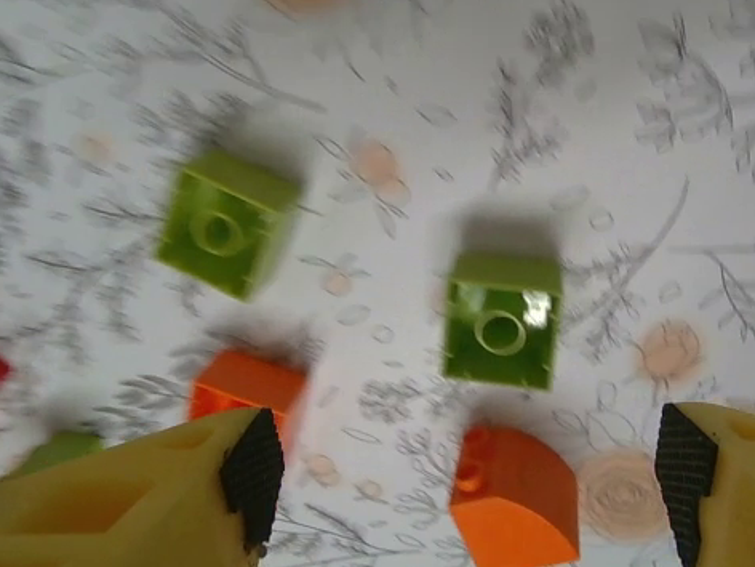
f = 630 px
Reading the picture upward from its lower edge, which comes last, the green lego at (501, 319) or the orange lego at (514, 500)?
the green lego
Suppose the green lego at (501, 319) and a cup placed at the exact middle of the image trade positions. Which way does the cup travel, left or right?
right
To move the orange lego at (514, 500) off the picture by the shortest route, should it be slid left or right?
right
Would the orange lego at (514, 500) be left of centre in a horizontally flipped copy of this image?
yes
